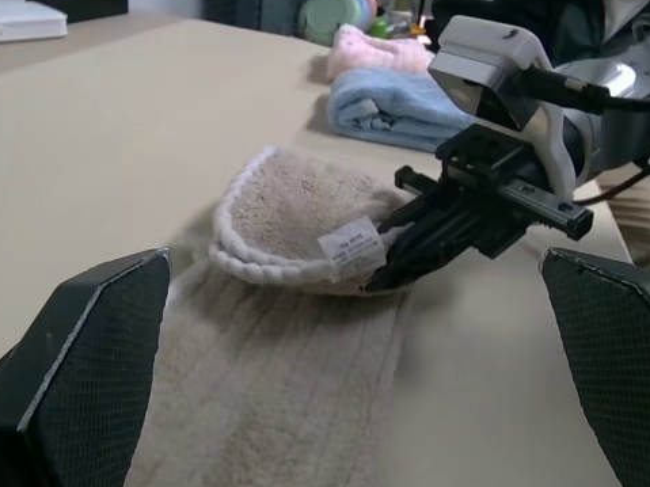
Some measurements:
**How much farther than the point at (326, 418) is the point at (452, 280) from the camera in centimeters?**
9.5 centimetres

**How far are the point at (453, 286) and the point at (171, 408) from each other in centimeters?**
16.8 centimetres

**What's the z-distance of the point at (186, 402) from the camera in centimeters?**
20.3 centimetres

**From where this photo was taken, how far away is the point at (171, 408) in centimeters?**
19.9 centimetres

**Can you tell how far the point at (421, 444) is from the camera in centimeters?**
20.6 centimetres

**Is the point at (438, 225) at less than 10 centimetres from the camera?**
no

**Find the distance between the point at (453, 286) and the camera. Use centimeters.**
30.0 centimetres

